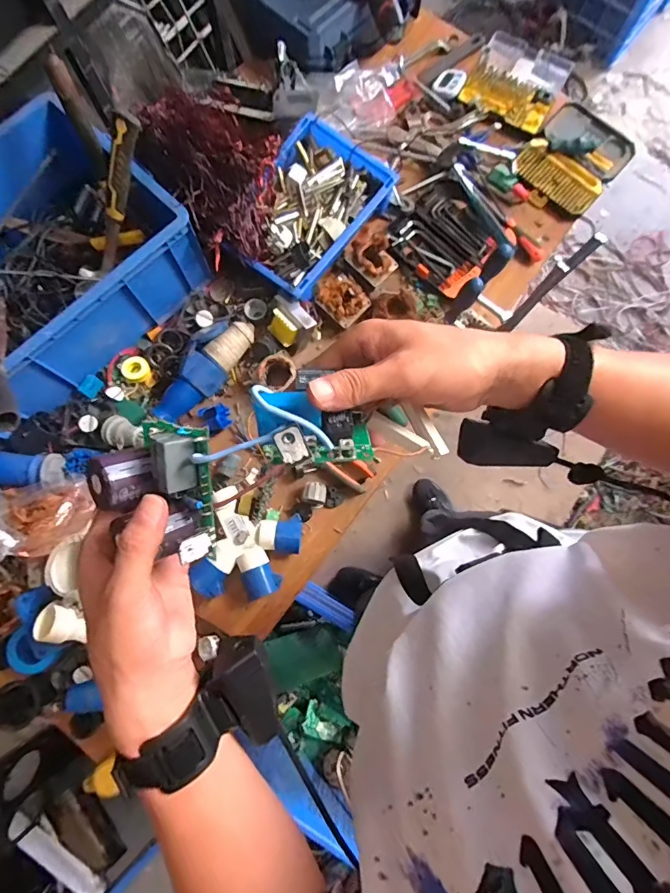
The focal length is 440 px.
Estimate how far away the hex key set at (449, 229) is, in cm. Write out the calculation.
Edge pixels: (405, 195), (461, 287)
True span ≈ 21.8 cm
Apparent span = √((461 − 405)² + (287 − 195)²) = 108 px
Depth = focal length × true span ÷ apparent span = 440 × 21.8 ÷ 108 = 88.8 cm
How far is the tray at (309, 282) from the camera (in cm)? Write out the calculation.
Edge pixels: (357, 145), (259, 274)
True span ≈ 30.8 cm
Apparent span = √((357 − 259)² + (274 − 145)²) = 162 px
Depth = focal length × true span ÷ apparent span = 440 × 30.8 ÷ 162 = 83.7 cm
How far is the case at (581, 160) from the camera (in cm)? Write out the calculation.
Edge pixels: (604, 122), (541, 196)
True span ≈ 20.8 cm
Apparent span = √((604 − 541)² + (196 − 122)²) = 97 px
Depth = focal length × true span ÷ apparent span = 440 × 20.8 ÷ 97 = 94.4 cm
